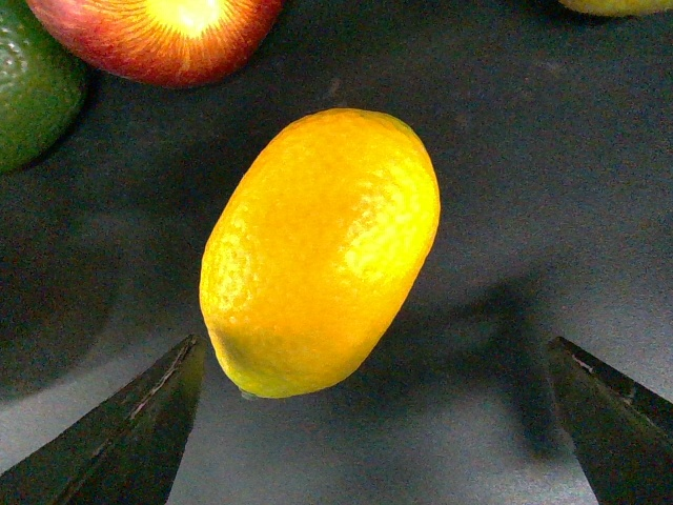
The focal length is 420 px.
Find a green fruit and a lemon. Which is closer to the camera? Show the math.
Green fruit: at (32, 95), depth ≈ 12.6 cm
Lemon: at (321, 254), depth ≈ 9.1 cm
Depths: 9.1 < 12.6
Closer: lemon
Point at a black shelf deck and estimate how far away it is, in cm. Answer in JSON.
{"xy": [505, 158], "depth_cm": 13.4}
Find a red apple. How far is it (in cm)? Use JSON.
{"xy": [159, 36], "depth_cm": 10.7}
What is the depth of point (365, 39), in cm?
14.4
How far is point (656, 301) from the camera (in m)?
0.125
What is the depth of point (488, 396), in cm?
13.1
